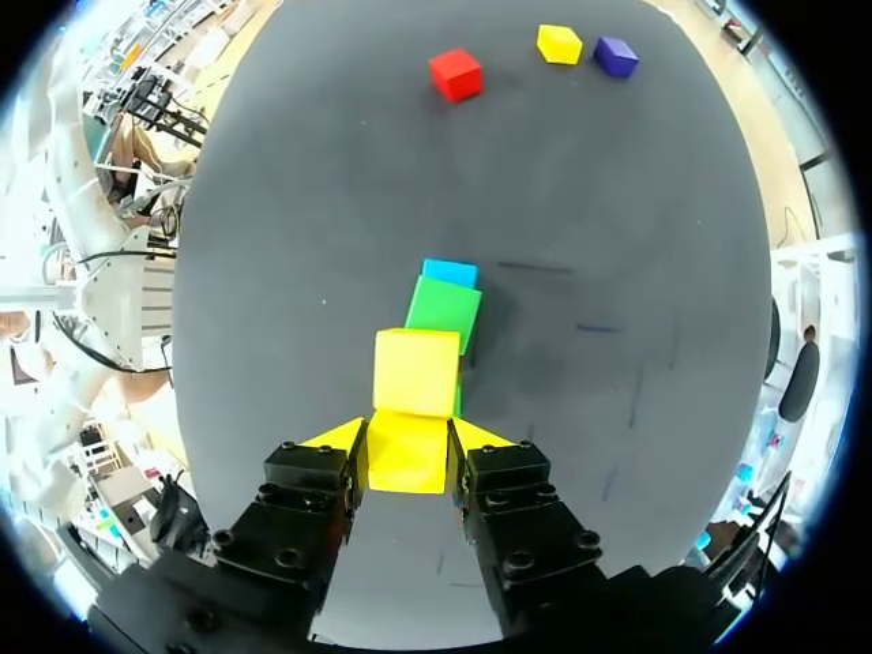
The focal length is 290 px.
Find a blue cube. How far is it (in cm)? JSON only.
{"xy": [458, 273], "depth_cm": 15.5}
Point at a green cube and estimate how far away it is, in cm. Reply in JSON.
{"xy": [443, 305], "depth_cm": 12.8}
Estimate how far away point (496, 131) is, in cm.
17.4
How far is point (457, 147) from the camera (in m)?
0.18
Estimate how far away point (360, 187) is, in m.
0.20
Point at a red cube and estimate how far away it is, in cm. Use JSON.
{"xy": [455, 71], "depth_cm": 14.9}
